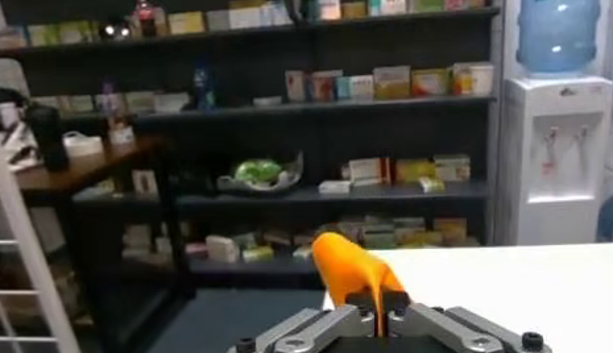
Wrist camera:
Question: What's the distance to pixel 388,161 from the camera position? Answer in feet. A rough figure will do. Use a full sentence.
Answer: The distance between the lens and pixel 388,161 is 6 feet.

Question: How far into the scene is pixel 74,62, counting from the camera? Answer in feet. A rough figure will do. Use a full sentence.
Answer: Measured from the camera, pixel 74,62 is 7 feet away.

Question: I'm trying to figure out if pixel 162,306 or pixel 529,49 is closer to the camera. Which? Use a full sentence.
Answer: Of pixel 162,306 and pixel 529,49, the one in front from the camera's view is pixel 529,49.

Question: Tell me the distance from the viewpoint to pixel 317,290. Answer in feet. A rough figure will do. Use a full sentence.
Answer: From the look of it, pixel 317,290 is 6 feet from the camera.

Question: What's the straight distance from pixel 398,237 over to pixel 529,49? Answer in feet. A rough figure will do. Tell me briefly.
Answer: Straight-line distance, pixel 398,237 to pixel 529,49: 3 feet.

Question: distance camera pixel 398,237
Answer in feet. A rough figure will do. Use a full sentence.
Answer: Pixel 398,237 lies at roughly 6 feet from the camera.

